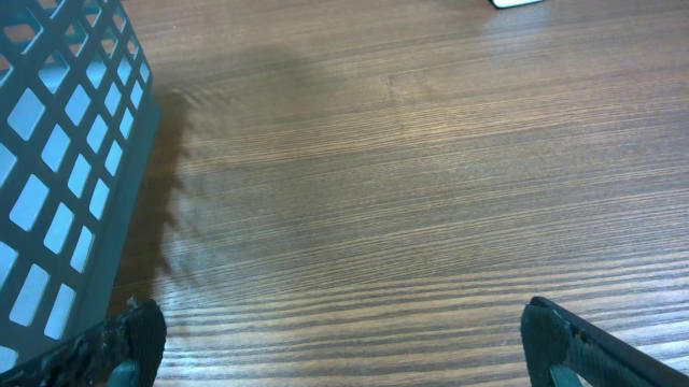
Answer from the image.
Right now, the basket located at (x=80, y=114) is twenty-two centimetres from the gripper tips.
